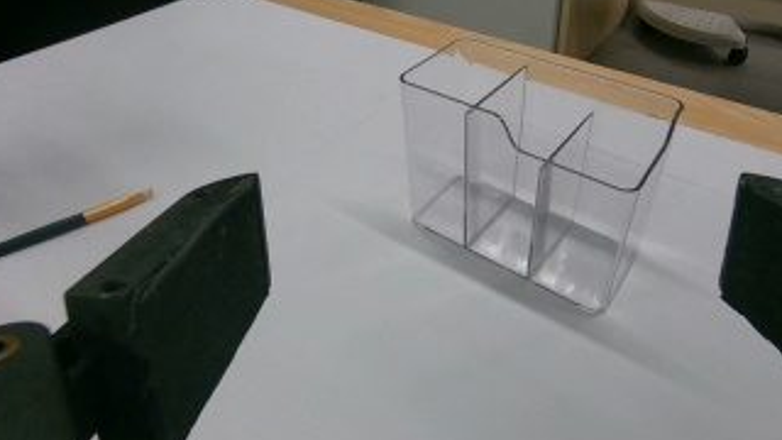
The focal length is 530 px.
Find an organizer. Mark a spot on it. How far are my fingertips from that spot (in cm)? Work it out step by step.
Where the fingertips would meet: pixel (488, 194), depth ≈ 11.2 cm
Organizer: pixel (538, 140), depth ≈ 30.6 cm
Forward = object depth - fingertip depth = 30.6 - 11.2 = 19.4 cm
Right of the fingertips ≈ 4.5 cm
Down from the fingertips ≈ -2.0 cm
Straight-line distance = sqrt(forward^2 + right^2 + down^2) = sqrt(19.4^2 + 4.5^2 + (-2.0)^2) = 20.0 cm
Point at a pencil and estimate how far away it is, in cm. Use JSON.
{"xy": [118, 206], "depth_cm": 33.8}
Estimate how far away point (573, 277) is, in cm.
26.7
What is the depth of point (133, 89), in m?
0.469
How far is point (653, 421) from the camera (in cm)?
22.8
